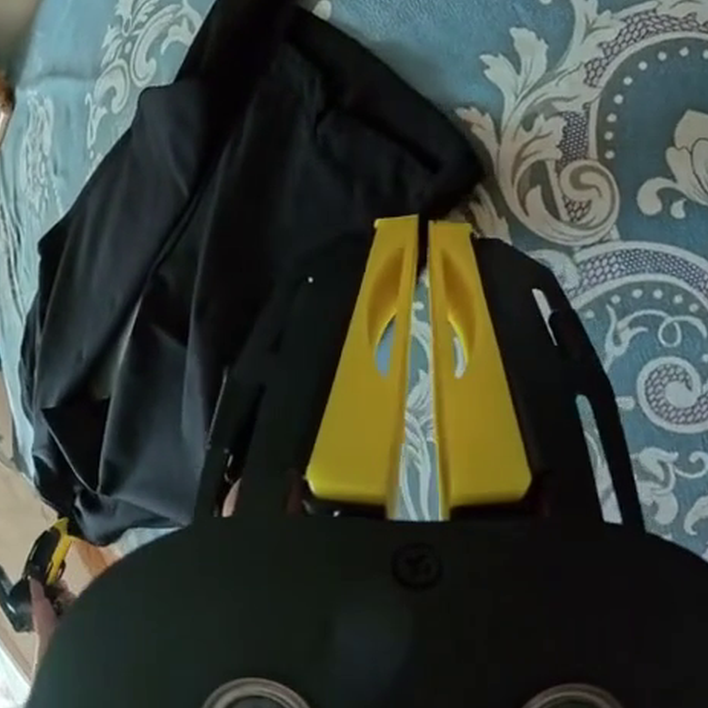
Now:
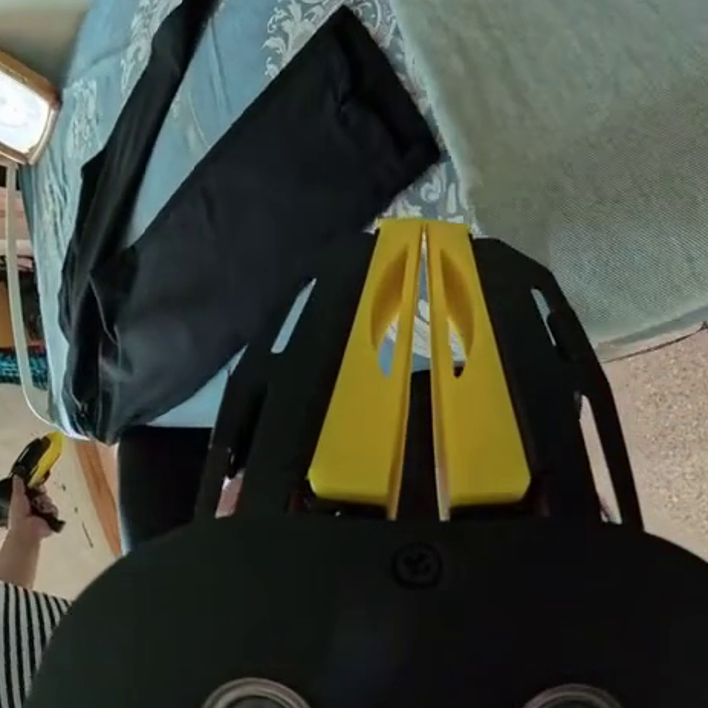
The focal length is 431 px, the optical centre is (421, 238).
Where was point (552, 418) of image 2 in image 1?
on the gripper
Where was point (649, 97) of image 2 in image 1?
out of view
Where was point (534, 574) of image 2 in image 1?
on the gripper
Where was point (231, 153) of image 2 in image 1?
hidden
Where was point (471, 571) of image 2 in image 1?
on the gripper
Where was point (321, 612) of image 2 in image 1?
on the gripper
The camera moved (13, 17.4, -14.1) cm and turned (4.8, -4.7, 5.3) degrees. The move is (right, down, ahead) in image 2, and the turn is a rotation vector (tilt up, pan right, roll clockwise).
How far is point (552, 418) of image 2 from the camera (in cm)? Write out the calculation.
Match in image 1: it moves with the camera, so can't triangulate
Depth ≈ 6.8 cm
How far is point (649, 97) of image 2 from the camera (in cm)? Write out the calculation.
Match in image 1: out of view, so can't triangulate
Depth ≈ 13.7 cm
